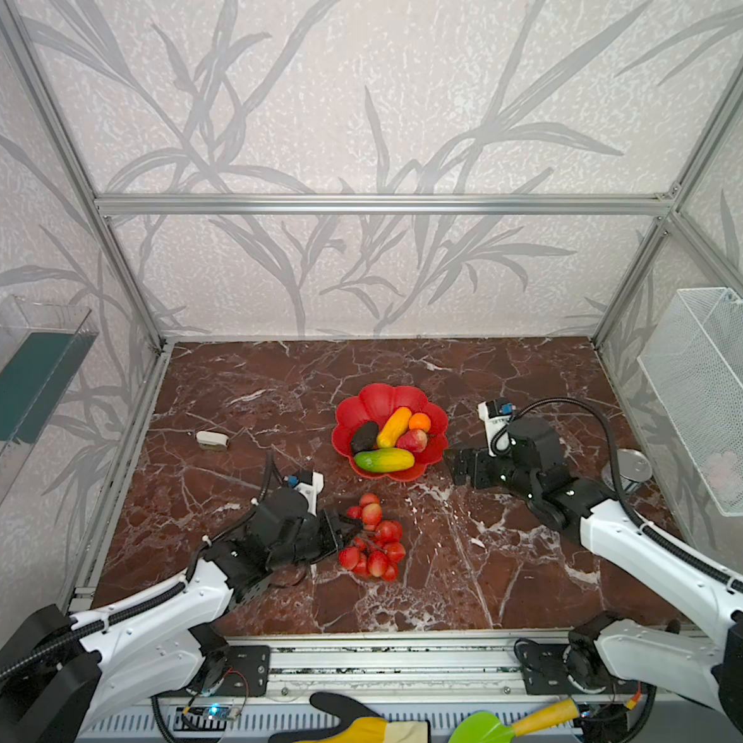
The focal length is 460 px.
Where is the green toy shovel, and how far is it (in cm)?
(477, 735), 70.0 cm
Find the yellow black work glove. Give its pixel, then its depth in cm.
(359, 731), 68.2 cm
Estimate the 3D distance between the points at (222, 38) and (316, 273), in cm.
48.8
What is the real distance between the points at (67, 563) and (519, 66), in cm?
123.7
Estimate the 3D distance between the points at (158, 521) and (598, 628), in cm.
78.8
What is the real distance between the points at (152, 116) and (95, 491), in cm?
76.5
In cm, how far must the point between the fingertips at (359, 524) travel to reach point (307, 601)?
16.8
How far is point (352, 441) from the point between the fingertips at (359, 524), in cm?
20.8
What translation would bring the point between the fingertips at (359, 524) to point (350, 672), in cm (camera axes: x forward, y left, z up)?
-4.7, 1.5, -23.0
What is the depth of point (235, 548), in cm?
64.4
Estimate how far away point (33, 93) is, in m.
0.781
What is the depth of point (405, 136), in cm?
88.8
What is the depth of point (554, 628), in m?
0.809
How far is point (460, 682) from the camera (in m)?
0.748
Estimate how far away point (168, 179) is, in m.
0.938
